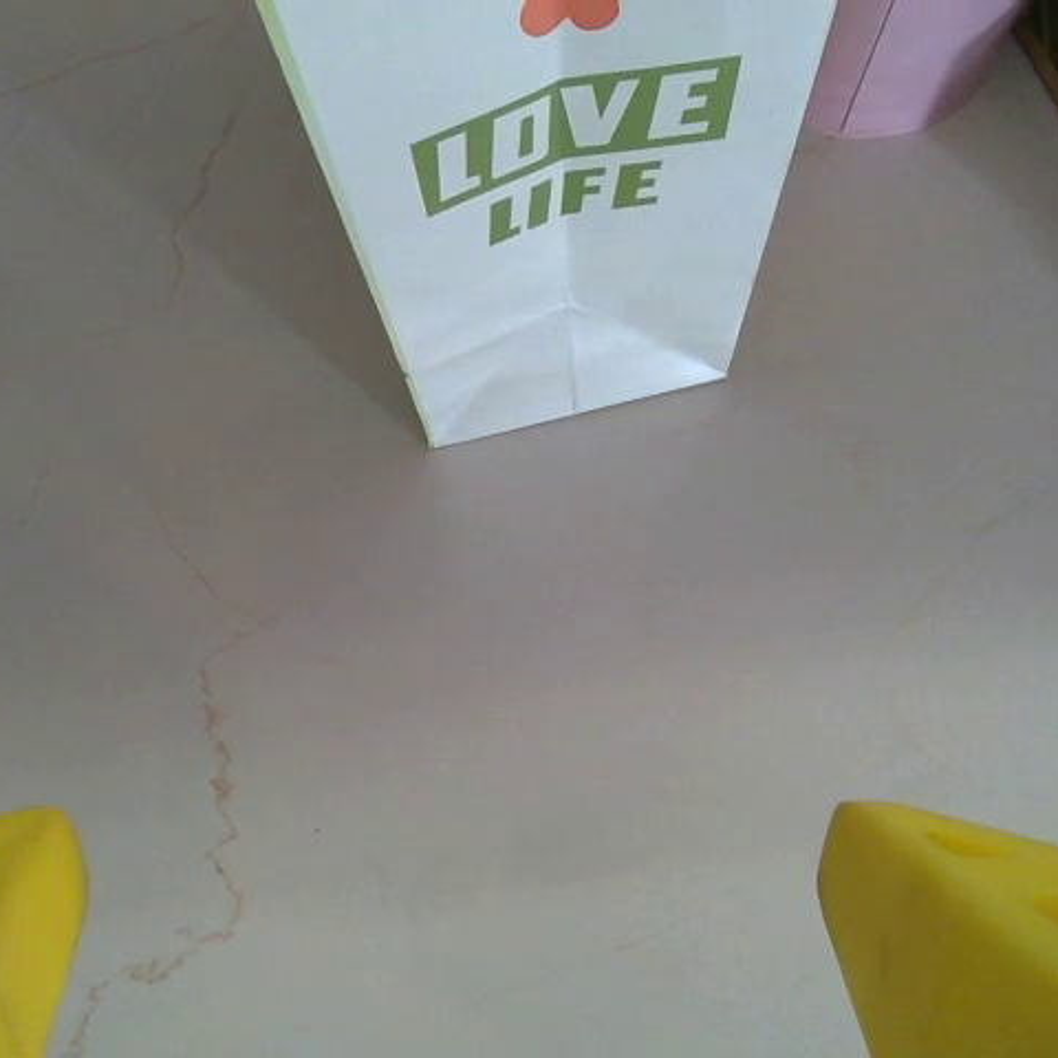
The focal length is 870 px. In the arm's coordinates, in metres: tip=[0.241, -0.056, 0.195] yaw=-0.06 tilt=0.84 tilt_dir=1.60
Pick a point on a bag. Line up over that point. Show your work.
Bag: at (567, 199)
Spot straight below the gripper: (510, 871)
Offset right in the image ≈ 0.024 m
Offset up in the image ≈ 0.158 m
Image right, in the arm's axes = (cos(yaw), sin(yaw)) = (cos(-0.06), sin(-0.06)) = (0.998, -0.060)
Image up, in the arm's axes = (-sin(yaw), cos(yaw)) = (0.060, 0.998)
Move = offset right × image right + offset up × image up = 0.024 × (0.998, -0.060) + 0.158 × (0.060, 0.998) = (0.033, 0.156) m
Goal = tip + move = (0.241, -0.056) + (0.033, 0.156) = (0.274, 0.100) m
Distance to move = √(0.033² + 0.156²) = 0.159 m
Lined up before the move (within 0.02 m)? 0.159 ≥ 0.02, so no
